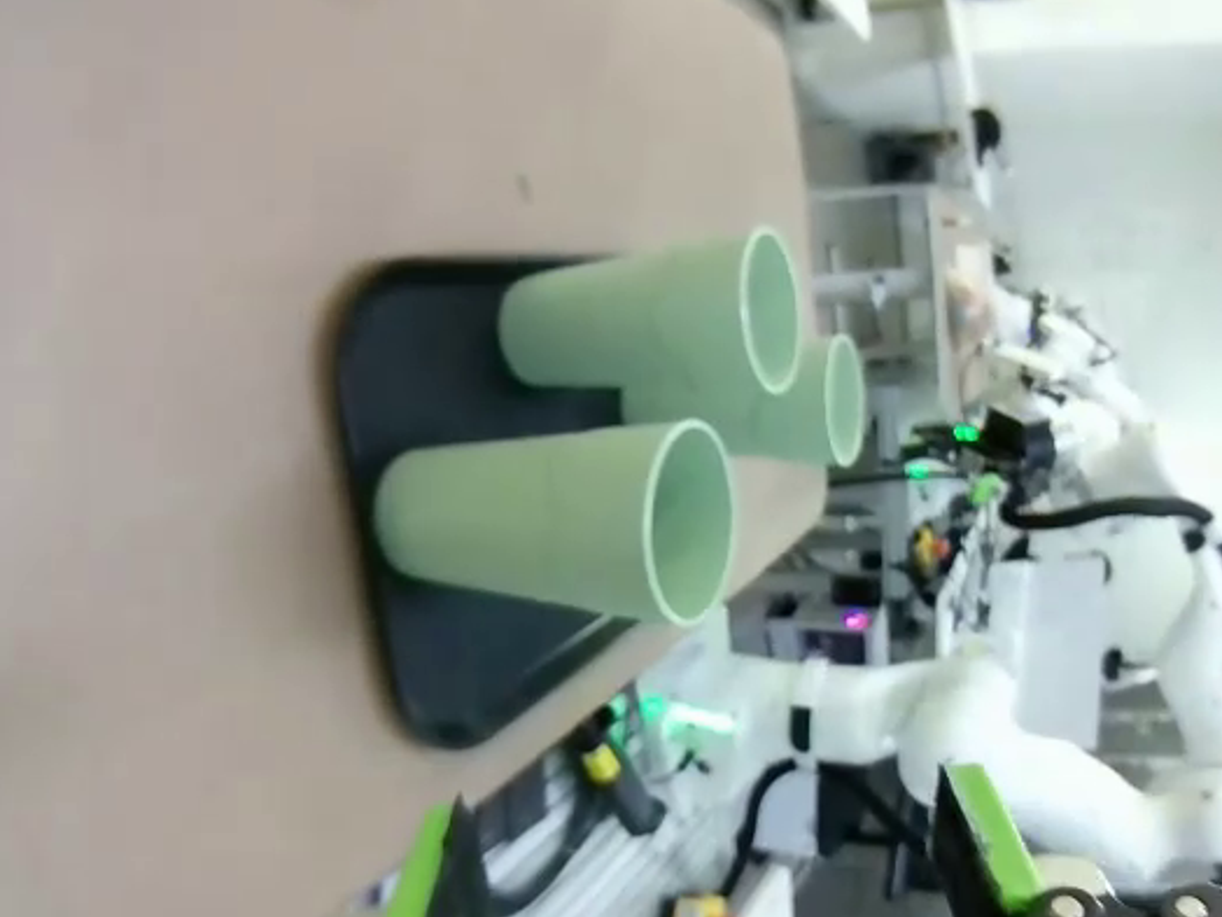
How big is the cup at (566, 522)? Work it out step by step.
Physical size ~ 17.1 cm
Edge pixels: (374, 522), (733, 522)
Apparent size = 733 - 374 = 359 px
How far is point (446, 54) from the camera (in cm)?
43.2
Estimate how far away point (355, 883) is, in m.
0.39
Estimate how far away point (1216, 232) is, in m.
3.67
